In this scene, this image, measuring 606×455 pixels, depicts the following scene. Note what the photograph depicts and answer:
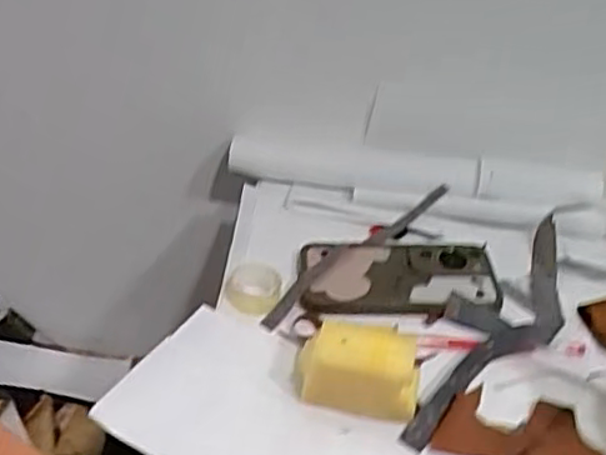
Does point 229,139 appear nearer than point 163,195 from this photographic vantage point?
Yes

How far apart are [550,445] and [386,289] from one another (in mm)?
176

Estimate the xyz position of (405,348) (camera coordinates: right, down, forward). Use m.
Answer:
(0.067, 0.079, 0.498)

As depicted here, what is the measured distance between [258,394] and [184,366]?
0.06 metres

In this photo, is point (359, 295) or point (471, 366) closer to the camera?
point (471, 366)

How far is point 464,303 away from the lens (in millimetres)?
608

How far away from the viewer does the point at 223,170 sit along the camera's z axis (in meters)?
0.74

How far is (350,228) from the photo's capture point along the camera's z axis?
0.69 metres

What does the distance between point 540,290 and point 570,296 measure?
32 millimetres

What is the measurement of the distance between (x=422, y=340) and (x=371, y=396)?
0.298 feet

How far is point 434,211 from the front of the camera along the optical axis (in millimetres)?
700

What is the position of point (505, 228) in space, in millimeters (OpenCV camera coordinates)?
(186, 1, 696)

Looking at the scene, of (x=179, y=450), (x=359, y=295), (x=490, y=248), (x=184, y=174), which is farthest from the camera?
(x=184, y=174)

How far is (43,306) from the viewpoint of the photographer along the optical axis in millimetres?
957

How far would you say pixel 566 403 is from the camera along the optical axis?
0.53 m

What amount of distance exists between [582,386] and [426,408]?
0.12 metres

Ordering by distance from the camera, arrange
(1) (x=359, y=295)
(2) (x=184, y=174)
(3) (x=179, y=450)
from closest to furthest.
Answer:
(3) (x=179, y=450) → (1) (x=359, y=295) → (2) (x=184, y=174)

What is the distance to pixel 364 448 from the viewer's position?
19.57 inches

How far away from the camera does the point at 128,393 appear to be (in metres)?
0.52

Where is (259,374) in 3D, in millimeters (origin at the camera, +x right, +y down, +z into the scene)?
(-31, 105, 544)

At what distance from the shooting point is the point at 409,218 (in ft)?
2.27

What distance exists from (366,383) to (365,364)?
0.01 m

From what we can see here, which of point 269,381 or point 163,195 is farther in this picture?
point 163,195
